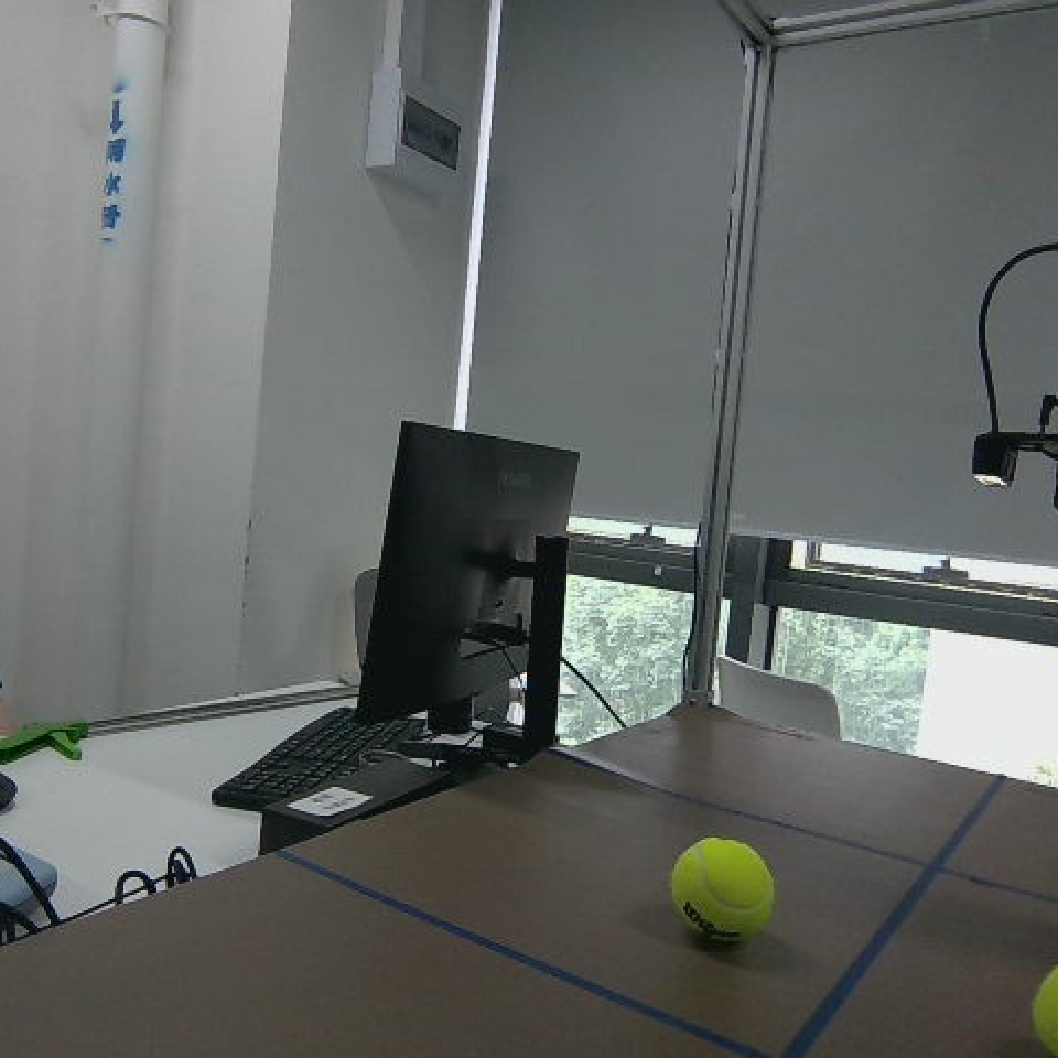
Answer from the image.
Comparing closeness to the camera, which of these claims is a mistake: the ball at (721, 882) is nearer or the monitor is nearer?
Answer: the monitor is nearer
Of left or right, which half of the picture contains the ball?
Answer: right
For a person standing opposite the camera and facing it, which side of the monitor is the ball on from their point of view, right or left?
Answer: left
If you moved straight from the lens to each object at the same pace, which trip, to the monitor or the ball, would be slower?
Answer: the monitor
